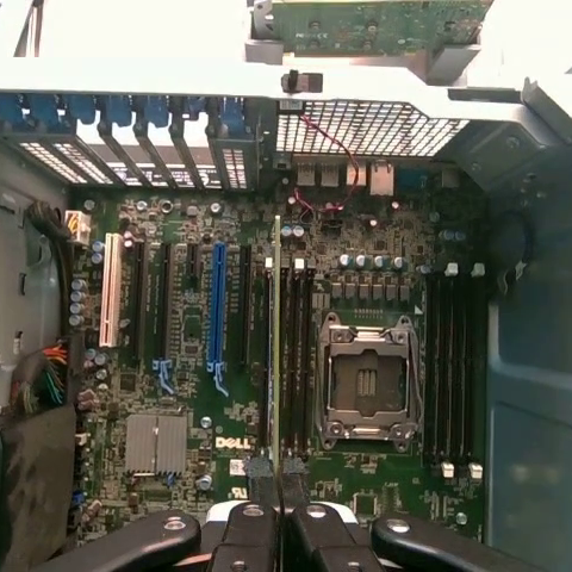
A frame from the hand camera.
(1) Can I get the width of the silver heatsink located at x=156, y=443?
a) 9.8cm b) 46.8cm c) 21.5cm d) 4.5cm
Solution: d
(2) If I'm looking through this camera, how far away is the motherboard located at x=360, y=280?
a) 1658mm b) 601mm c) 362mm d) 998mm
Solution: c
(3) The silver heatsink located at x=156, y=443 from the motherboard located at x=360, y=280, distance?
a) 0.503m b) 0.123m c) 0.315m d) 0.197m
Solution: d
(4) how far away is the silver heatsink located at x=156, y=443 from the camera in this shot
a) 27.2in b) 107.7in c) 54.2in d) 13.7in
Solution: d
